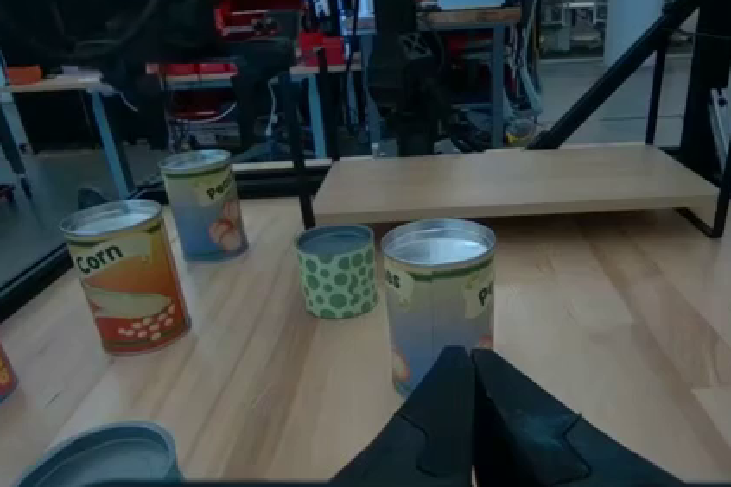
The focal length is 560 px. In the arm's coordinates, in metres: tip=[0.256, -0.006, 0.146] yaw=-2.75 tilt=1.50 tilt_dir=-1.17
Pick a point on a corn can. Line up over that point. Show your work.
Corn can: at (118, 242)
Spot straight below the gripper: below the picture
Error right in the picture ≈ -0.232 m
Error up in the picture ≈ 0.274 m
Picture right, in the arm's axes = (cos(yaw), sin(yaw)) = (cos(-2.75), sin(-2.75)) = (-0.924, -0.382)
Picture up, in the arm's axes = (-sin(yaw), cos(yaw)) = (0.382, -0.924)
Move = error right × picture right + error up × picture up = -0.232 × (-0.924, -0.382) + 0.274 × (0.382, -0.924) = (0.319, -0.165) m
Target = tip + move = (0.256, -0.006) + (0.319, -0.165) = (0.575, -0.171) m
Length of the move = √(0.319² + (-0.165)²) = 0.359 m
Lined up to begin with (within 0.02 m)? 0.359 ≥ 0.02, so no
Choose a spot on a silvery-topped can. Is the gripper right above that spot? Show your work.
Silvery-topped can: at (436, 251)
Spot straight below the gripper: below the picture
Error right in the picture ≈ -0.008 m
Error up in the picture ≈ 0.194 m
Picture right, in the arm's axes = (cos(yaw), sin(yaw)) = (cos(-2.75), sin(-2.75)) = (-0.924, -0.382)
Picture up, in the arm's axes = (-sin(yaw), cos(yaw)) = (0.382, -0.924)
Move = error right × picture right + error up × picture up = -0.008 × (-0.924, -0.382) + 0.194 × (0.382, -0.924) = (0.082, -0.176) m
Target = tip + move = (0.256, -0.006) + (0.082, -0.176) = (0.338, -0.182) m
Length of the move = √(0.082² + (-0.176)²) = 0.194 m
Lined up (within 0.02 m)? 0.194 ≥ 0.02, so no
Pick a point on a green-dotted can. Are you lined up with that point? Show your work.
Green-dotted can: at (337, 252)
Spot straight below the gripper: below the picture
Error right in the picture ≈ -0.087 m
Error up in the picture ≈ 0.321 m
Picture right, in the arm's axes = (cos(yaw), sin(yaw)) = (cos(-2.75), sin(-2.75)) = (-0.924, -0.382)
Picture up, in the arm's axes = (-sin(yaw), cos(yaw)) = (0.382, -0.924)
Move = error right × picture right + error up × picture up = -0.087 × (-0.924, -0.382) + 0.321 × (0.382, -0.924) = (0.203, -0.263) m
Target = tip + move = (0.256, -0.006) + (0.203, -0.263) = (0.459, -0.269) m
Length of the move = √(0.203² + (-0.263)²) = 0.332 m
Lined up (within 0.02 m)? 0.332 ≥ 0.02, so no
